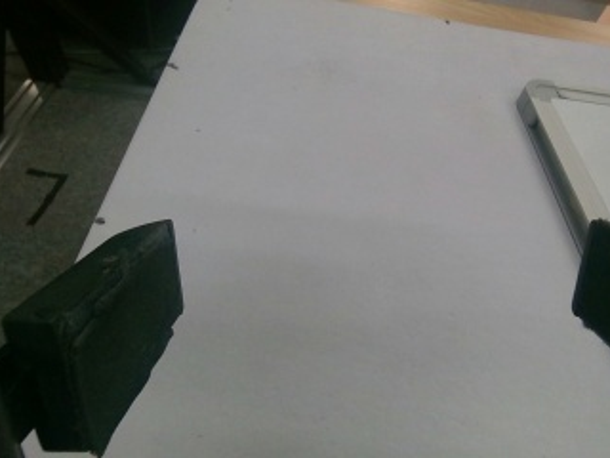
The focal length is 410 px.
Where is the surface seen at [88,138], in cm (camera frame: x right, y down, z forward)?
(-58.7, -24.7, 115.8)

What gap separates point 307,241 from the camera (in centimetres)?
18.4

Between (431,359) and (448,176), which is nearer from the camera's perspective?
(431,359)

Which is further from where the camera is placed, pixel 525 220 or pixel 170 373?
pixel 525 220

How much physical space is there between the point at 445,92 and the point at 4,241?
39.56 inches

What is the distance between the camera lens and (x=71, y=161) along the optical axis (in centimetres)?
109.9

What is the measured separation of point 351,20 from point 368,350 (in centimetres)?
27.0

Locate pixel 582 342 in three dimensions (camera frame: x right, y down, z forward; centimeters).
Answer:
(11.7, 4.8, 16.5)

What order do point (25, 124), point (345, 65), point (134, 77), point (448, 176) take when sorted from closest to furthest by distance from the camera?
point (448, 176)
point (345, 65)
point (25, 124)
point (134, 77)

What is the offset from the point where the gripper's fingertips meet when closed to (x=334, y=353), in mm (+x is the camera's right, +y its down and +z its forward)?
(-7, 40, 42)

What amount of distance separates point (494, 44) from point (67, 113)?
1.222m

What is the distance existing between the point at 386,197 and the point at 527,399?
0.351 ft

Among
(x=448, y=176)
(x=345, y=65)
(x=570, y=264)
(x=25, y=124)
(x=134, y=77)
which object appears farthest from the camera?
(x=134, y=77)

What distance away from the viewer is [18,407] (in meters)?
0.057

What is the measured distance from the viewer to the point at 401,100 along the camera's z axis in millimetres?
261

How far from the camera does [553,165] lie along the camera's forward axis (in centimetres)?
22.9

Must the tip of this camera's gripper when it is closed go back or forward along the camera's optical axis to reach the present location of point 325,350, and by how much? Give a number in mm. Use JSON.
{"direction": "forward", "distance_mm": 42}

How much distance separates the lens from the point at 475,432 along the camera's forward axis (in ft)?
0.461

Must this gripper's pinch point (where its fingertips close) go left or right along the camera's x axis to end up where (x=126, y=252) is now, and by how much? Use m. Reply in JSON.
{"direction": "left", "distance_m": 0.049}

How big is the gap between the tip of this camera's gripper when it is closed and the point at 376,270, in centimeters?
6.9

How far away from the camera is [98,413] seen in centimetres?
6.4

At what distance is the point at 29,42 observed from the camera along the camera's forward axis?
1.135 metres

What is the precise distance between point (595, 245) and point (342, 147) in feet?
0.510

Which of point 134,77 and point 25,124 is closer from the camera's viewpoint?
point 25,124

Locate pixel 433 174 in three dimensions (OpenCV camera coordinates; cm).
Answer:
(7.0, -3.0, 22.1)

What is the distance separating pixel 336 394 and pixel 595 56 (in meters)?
0.376

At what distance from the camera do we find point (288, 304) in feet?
0.538
